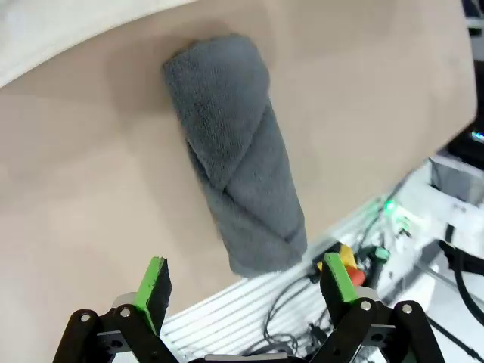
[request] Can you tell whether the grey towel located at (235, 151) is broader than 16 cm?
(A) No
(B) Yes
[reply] (A)
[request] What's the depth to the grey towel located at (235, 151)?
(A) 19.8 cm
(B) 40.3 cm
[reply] (A)
